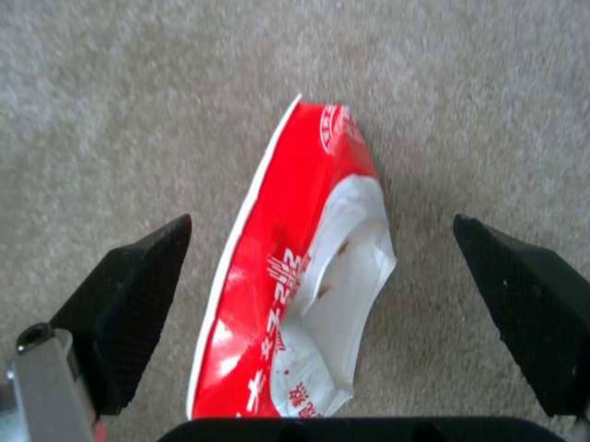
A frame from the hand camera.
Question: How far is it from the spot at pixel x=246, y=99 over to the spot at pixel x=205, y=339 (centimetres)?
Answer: 12.2 cm

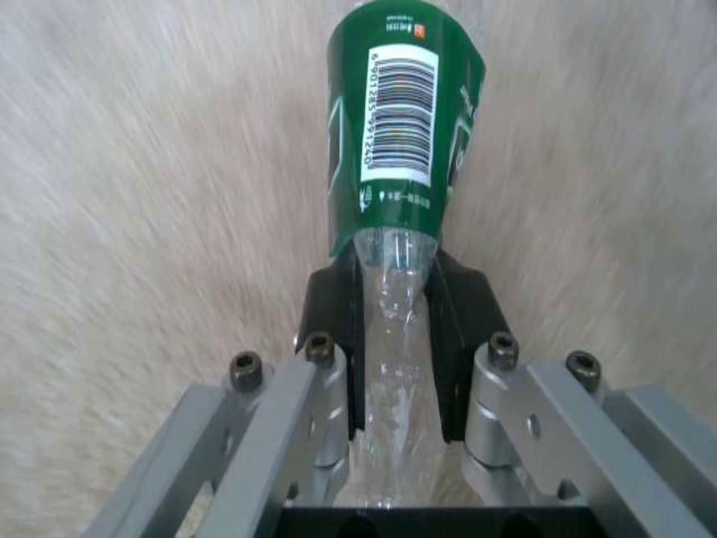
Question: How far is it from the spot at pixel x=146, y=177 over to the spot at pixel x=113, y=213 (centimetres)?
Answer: 2.2 cm

